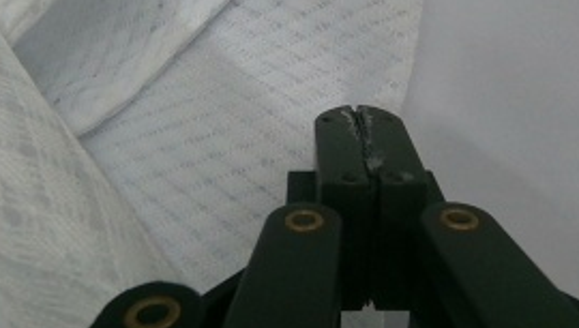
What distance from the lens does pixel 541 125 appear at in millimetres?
106

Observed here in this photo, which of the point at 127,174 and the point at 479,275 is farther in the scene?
the point at 127,174

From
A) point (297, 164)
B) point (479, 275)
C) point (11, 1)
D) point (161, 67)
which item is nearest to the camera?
point (479, 275)

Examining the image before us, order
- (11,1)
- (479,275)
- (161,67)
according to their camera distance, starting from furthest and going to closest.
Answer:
(11,1), (161,67), (479,275)

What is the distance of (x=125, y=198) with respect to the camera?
0.366 ft

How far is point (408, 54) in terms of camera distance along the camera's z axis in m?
0.118

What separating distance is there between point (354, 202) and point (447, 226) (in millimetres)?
15

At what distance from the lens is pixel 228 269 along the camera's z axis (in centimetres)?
10.1

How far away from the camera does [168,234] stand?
0.106 metres

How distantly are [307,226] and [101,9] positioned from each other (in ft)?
0.352

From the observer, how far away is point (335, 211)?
0.247ft

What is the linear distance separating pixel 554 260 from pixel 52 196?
0.369 ft

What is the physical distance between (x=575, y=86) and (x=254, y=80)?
3.17 inches

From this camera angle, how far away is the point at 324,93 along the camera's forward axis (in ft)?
0.361

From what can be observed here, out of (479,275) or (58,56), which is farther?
(58,56)

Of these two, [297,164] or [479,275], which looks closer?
[479,275]

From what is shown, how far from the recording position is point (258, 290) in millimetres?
58

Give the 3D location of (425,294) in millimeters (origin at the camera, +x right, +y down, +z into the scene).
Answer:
(21, 20, 71)

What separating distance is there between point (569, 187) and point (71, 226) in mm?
112

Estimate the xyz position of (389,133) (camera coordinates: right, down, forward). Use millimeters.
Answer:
(19, -6, 87)

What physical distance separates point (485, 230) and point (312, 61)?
0.066 meters

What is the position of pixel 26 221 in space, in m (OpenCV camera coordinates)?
(-0.058, 0.013, 0.108)

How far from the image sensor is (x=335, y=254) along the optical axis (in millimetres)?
63
